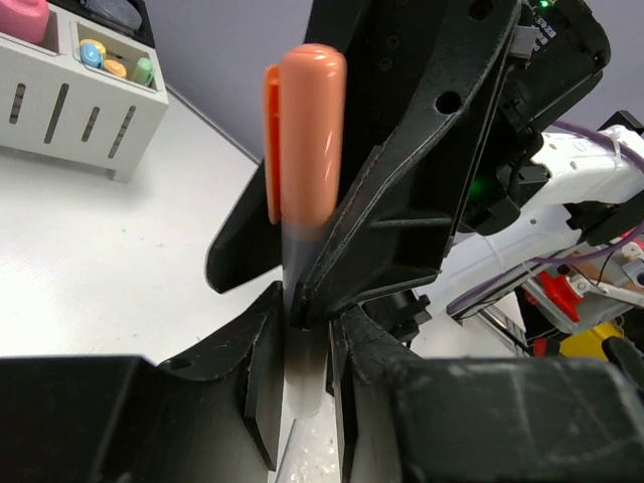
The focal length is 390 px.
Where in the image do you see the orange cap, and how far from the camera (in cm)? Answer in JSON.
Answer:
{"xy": [307, 132], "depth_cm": 10.6}

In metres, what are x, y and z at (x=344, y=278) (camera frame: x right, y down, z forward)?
(0.006, 0.009, 0.113)

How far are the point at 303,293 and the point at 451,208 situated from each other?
0.07 metres

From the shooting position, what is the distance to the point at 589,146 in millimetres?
339

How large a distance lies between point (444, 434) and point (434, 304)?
0.46 m

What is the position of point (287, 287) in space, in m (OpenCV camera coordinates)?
(-0.011, 0.012, 0.120)

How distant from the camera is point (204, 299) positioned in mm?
462

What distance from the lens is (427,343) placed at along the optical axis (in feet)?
2.33

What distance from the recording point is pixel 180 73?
0.72m

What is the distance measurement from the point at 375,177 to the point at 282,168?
2.7 cm

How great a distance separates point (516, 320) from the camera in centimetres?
105.2

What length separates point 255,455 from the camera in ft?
0.23

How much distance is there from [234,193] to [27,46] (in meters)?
0.31

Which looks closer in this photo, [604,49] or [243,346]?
[243,346]

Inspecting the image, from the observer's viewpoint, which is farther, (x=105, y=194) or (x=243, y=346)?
(x=105, y=194)

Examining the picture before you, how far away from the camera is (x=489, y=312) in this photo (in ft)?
3.19

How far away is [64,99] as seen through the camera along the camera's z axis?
38.0 cm

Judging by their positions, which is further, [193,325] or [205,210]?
[205,210]
